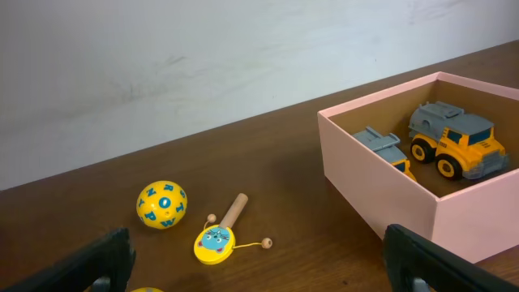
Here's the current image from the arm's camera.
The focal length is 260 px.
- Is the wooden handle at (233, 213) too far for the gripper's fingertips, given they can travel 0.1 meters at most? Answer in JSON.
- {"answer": true}
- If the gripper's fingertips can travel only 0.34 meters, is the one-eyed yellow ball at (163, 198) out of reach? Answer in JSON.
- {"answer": false}
